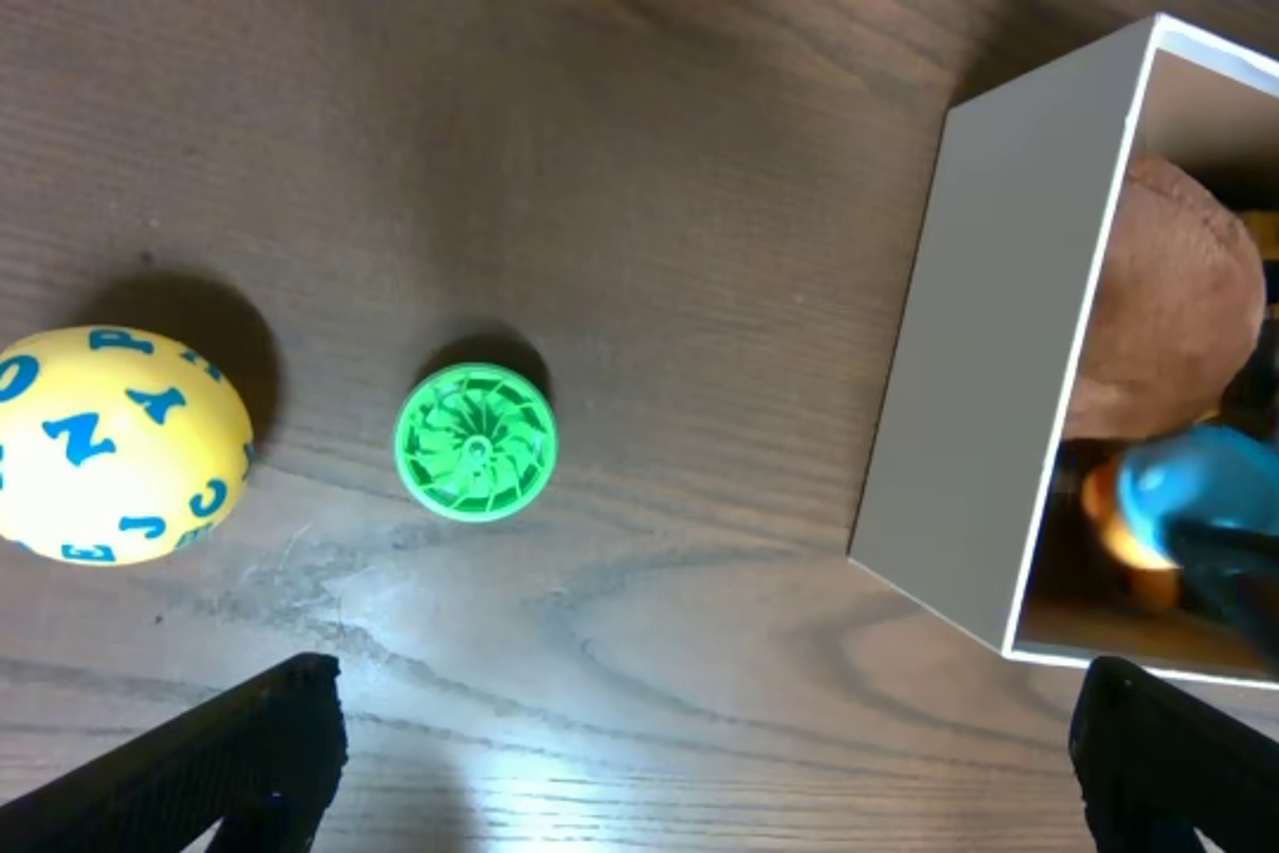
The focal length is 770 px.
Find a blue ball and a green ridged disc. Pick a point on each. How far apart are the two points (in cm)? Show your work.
Blue ball: pixel (1199, 484), depth ≈ 25.2 cm
Green ridged disc: pixel (477, 444), depth ≈ 24.7 cm
Offset in the image plane ≈ 23.7 cm
Depth offset = 25.2 - 24.7 = 0.5 cm
Straight-line distance = √(offset in the image plane² + depth offset²) = √(23.7² + 0.5²) = 23.7 cm
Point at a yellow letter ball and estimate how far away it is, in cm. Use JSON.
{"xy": [98, 444], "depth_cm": 18.6}
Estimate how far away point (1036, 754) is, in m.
0.359
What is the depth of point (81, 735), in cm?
24.9
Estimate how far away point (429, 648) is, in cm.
27.6
